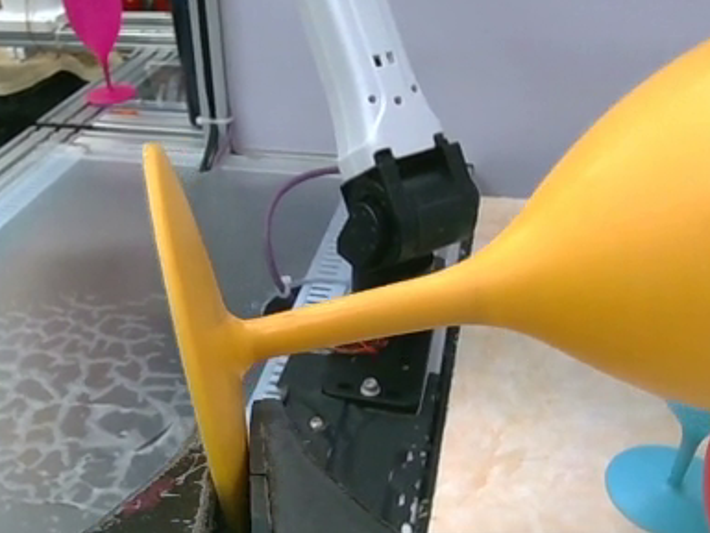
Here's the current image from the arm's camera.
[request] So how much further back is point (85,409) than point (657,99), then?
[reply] Approximately 0.37 m
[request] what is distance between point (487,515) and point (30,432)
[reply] Approximately 0.31 m
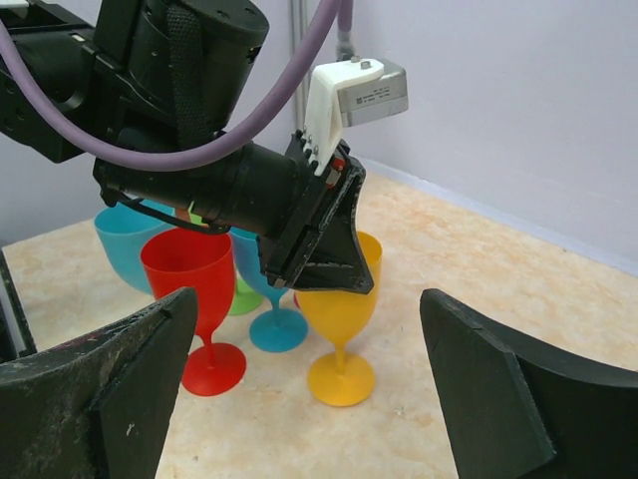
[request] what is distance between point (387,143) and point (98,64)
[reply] Approximately 0.76 m
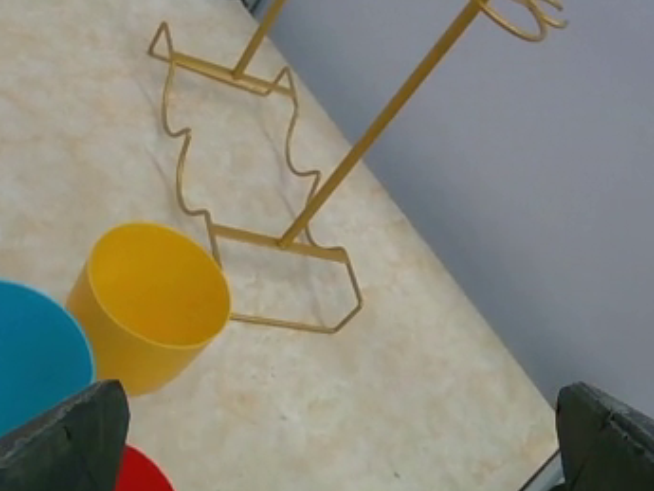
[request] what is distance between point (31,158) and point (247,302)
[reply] Approximately 0.22 m
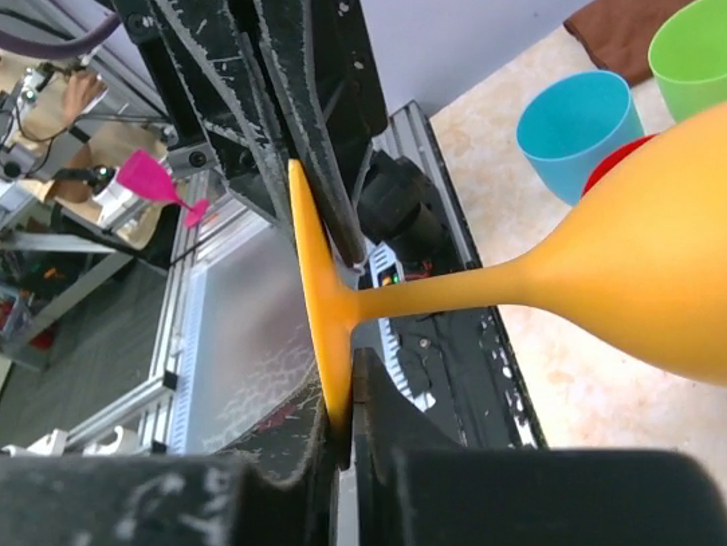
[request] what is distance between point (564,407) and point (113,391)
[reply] Approximately 2.71 m
